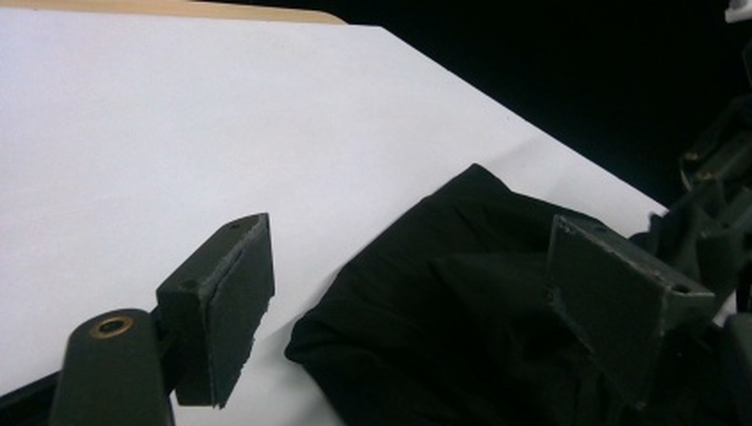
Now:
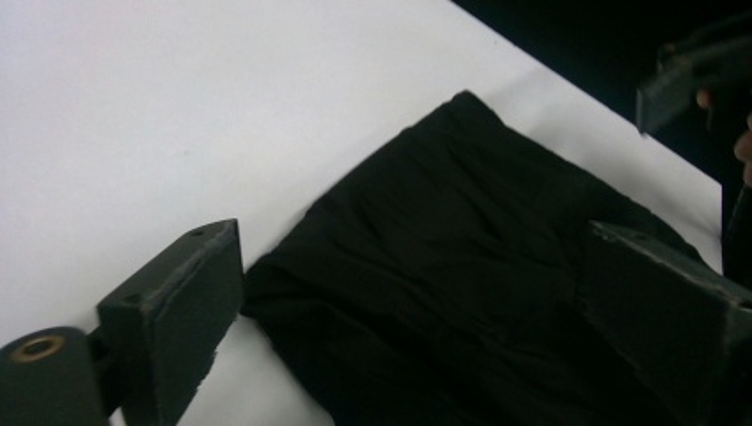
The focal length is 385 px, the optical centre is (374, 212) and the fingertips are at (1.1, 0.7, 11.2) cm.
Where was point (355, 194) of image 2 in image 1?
[375, 255]
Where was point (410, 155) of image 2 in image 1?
[422, 218]
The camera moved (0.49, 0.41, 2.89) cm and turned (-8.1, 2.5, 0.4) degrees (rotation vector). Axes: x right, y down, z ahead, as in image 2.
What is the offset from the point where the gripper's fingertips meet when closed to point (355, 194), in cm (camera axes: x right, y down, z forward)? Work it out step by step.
Match in image 1: (375, 255)
Lens distortion: small
Without the rotation = (375, 255) rotated by (8.1, -2.5, -0.4) degrees = (358, 200)
Parallax in y = 200 − 194 = 6 px, too small to triangulate
Estimated depth ≈ 16.9 cm
Right of the camera = (x − centre x) × depth ÷ focal length = (355 − 374) × 16.9 ÷ 385 = -0.8 cm
Down from the camera = (y − centre y) × depth ÷ focal length = (194 − 212) × 16.9 ÷ 385 = -0.8 cm
Offset = (right, down, depth) − fingertips = (-0.8, -0.8, 16.9) − (1.1, 0.7, 11.2) = (-1.9, -1.5, 5.7) cm
Between the fingers? no
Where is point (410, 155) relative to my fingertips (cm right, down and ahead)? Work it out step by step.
Match in image 1: (422, 218)
Lens distortion: small
Without the rotation = (422, 218) rotated by (8.1, -2.5, -0.4) degrees = (405, 163)
Parallax in y = 163 − 155 = 8 px, too small to triangulate
Estimated depth ≈ 20.4 cm
Right of the camera = (x − centre x) × depth ÷ focal length = (410 − 374) × 20.4 ÷ 385 = 1.9 cm
Down from the camera = (y − centre y) × depth ÷ focal length = (155 − 212) × 20.4 ÷ 385 = -3.0 cm
Offset = (right, down, depth) − fingertips = (1.9, -3.0, 20.4) − (1.1, 0.7, 11.2) = (0.8, -3.7, 9.2) cm
Between the fingers? no
